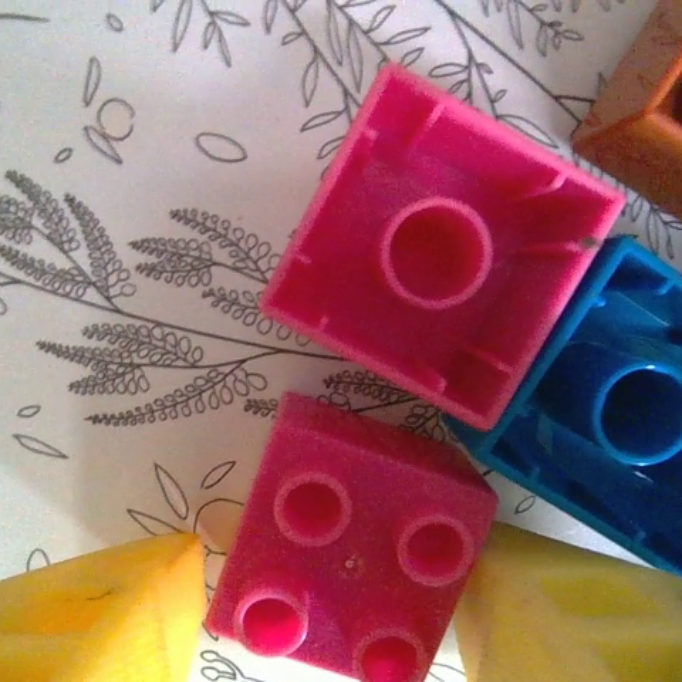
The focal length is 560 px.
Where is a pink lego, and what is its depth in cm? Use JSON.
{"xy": [367, 519], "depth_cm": 7.1}
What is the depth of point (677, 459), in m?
0.072
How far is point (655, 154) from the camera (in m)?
0.069
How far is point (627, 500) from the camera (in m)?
0.084
